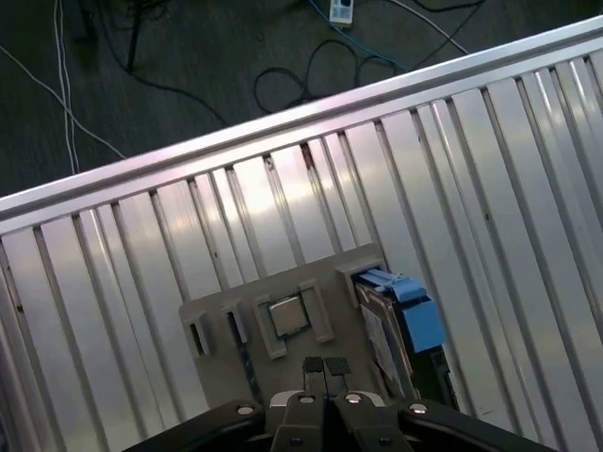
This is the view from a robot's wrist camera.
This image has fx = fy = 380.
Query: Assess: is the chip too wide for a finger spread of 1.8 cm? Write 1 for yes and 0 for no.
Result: 1
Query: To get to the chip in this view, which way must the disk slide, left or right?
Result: left
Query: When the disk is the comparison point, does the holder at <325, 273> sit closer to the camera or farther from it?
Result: farther
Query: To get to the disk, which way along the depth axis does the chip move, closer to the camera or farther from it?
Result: closer
